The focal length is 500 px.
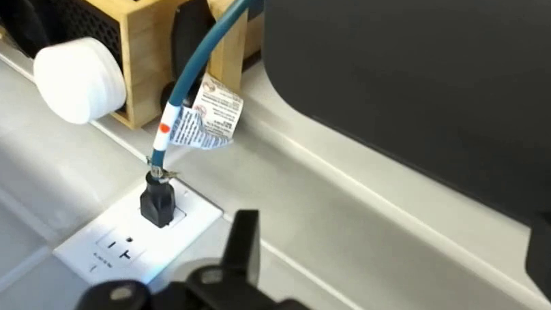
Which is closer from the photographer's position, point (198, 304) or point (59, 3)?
point (198, 304)

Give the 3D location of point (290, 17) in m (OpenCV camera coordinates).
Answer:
(0.008, -0.070, 0.259)

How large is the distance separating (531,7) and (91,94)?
0.316 meters

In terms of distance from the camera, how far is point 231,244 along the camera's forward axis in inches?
5.25

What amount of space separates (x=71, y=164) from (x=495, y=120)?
345 mm

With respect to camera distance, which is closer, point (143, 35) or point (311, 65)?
point (311, 65)

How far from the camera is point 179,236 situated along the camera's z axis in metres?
0.395

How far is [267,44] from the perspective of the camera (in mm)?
278

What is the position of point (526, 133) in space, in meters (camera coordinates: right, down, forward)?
(0.108, -0.009, 0.212)

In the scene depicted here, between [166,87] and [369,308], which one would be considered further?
[166,87]

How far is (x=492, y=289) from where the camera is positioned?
16.04 inches

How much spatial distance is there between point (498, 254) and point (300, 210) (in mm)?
178

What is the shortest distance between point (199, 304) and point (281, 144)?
14.65 inches

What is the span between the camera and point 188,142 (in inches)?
13.90

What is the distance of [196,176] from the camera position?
0.439 m

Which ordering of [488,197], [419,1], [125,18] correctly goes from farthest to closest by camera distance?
[125,18]
[488,197]
[419,1]

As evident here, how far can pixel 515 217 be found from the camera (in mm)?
237

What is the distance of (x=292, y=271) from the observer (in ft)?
1.283

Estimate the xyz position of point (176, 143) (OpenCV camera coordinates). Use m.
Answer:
(-0.069, -0.008, 0.354)

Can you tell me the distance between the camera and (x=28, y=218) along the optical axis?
39.2cm

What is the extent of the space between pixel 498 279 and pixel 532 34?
0.285m

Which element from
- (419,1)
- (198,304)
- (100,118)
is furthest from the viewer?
(100,118)

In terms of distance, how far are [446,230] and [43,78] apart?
1.171 feet
